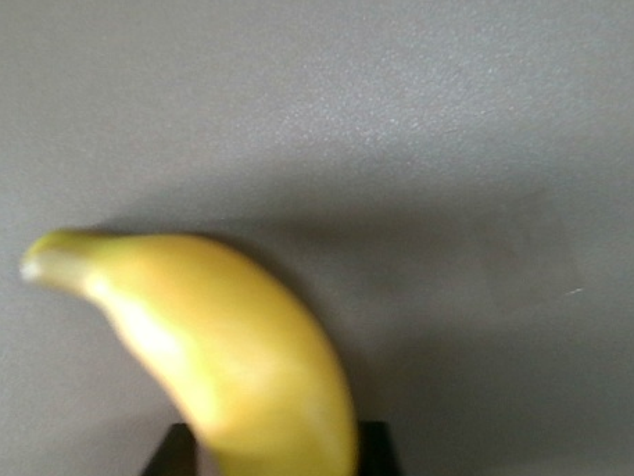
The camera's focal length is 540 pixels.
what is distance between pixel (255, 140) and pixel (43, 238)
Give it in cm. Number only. 6.8
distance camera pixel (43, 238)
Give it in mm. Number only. 154
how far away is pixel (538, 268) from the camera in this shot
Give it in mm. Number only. 145
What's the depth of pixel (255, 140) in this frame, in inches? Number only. 5.9
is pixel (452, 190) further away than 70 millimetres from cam Yes
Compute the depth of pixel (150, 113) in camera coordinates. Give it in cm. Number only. 15.1
